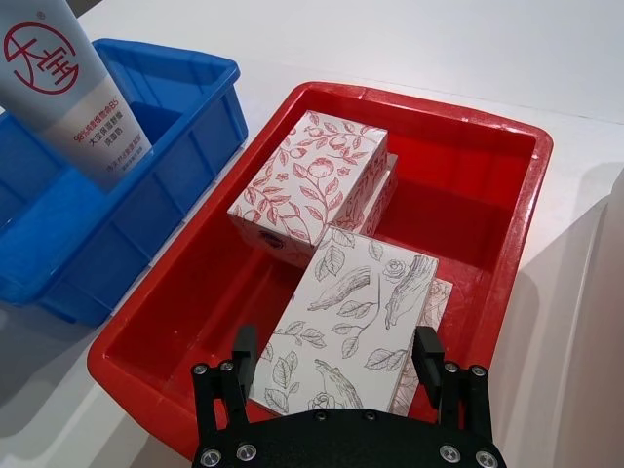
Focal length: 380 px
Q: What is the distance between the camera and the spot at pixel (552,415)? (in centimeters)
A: In camera coordinates, the spot at pixel (552,415) has a depth of 23.9 centimeters.
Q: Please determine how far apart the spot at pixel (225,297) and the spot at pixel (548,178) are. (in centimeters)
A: The distance separating the spot at pixel (225,297) and the spot at pixel (548,178) is roughly 28.8 centimeters.
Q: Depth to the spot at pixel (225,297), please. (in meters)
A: The depth of the spot at pixel (225,297) is 0.302 meters.
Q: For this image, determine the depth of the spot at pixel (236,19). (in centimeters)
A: The estimated depth of the spot at pixel (236,19) from the camera is 53.0 centimeters.
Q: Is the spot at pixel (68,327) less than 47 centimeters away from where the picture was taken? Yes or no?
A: yes
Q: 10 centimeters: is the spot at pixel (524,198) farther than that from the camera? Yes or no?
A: yes
